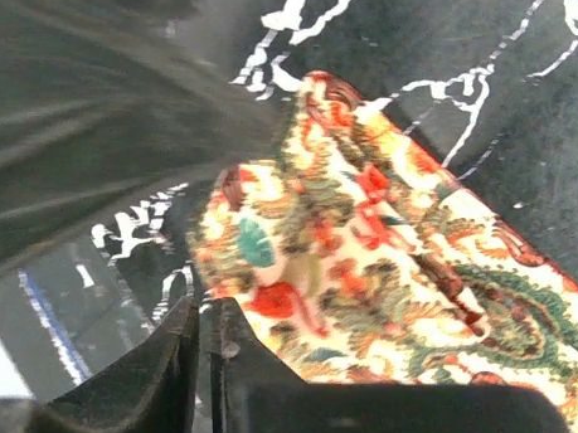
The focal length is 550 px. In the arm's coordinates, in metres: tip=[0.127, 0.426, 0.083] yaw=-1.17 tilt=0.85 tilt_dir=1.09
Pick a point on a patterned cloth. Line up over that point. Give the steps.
Patterned cloth: at (331, 243)
Going straight down, the gripper lands at: (248, 285)
Error right in the picture ~ 0.020 m
Error up in the picture ~ 0.013 m
Picture right, in the arm's axes = (cos(yaw), sin(yaw)) = (cos(-1.17), sin(-1.17)) = (0.390, -0.921)
Picture up, in the arm's axes = (-sin(yaw), cos(yaw)) = (0.921, 0.390)
Move = error right * picture right + error up * picture up = 0.020 * (0.390, -0.921) + 0.013 * (0.921, 0.390) = (0.020, -0.013) m
Goal = tip + move = (0.127, 0.426) + (0.020, -0.013) = (0.147, 0.413) m
Length of the move = sqrt(0.020**2 + (-0.013)**2) = 0.024 m
Lined up before the move (within 0.02 m)? 0.024 >= 0.02, so no
